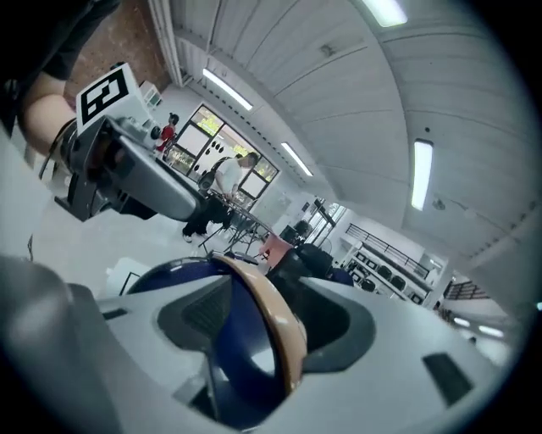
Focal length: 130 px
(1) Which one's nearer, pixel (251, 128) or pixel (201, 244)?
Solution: Of pixel (251, 128) and pixel (201, 244), the shallower in depth is pixel (201, 244).
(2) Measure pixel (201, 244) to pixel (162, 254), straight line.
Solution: Pixel (201, 244) and pixel (162, 254) sit about 2.4 ft from each other.
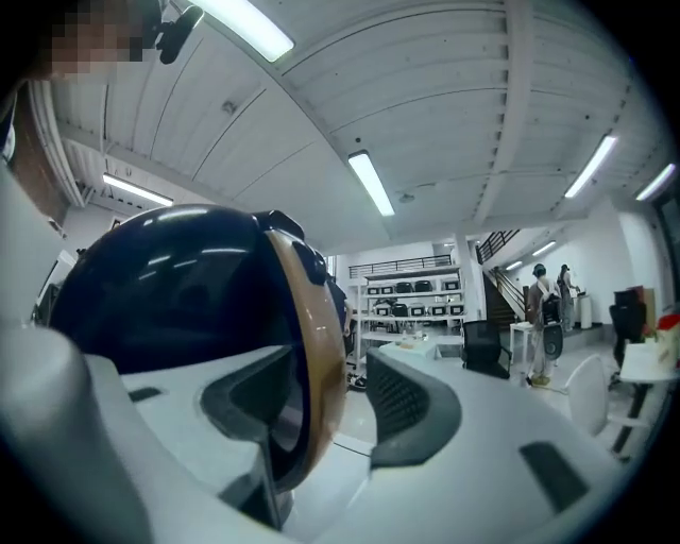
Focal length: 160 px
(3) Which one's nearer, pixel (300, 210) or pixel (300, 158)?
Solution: Of pixel (300, 210) and pixel (300, 158), the shallower in depth is pixel (300, 158).
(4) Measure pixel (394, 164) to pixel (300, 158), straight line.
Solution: Pixel (394, 164) and pixel (300, 158) sit about 3.8 ft from each other.
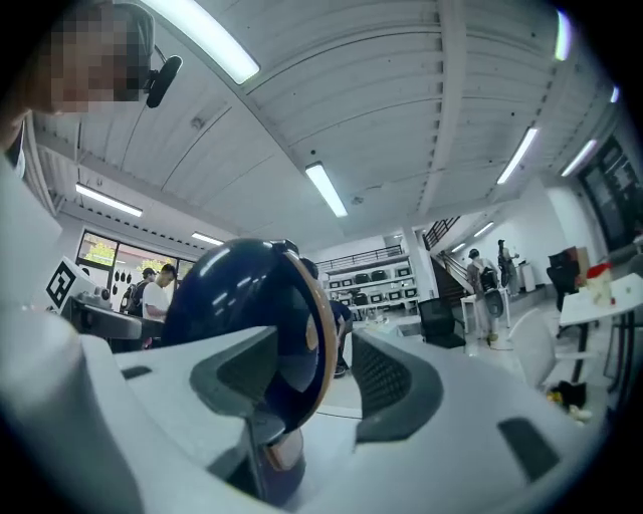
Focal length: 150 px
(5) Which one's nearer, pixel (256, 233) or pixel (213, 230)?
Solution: Of pixel (256, 233) and pixel (213, 230), the shallower in depth is pixel (213, 230).
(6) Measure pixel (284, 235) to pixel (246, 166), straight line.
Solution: Pixel (284, 235) and pixel (246, 166) sit about 6.7 ft from each other.
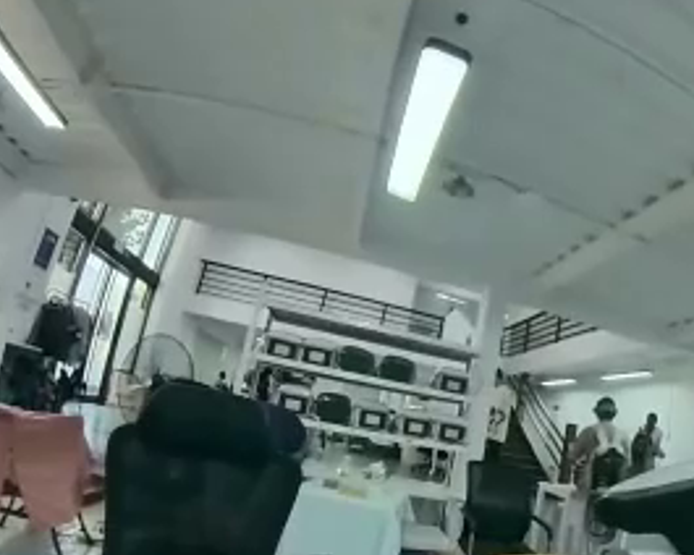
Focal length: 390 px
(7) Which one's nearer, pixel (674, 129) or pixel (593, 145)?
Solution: Of pixel (674, 129) and pixel (593, 145), the shallower in depth is pixel (674, 129).
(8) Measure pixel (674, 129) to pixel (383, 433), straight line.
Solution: Pixel (674, 129) and pixel (383, 433) sit about 9.5 ft from each other.
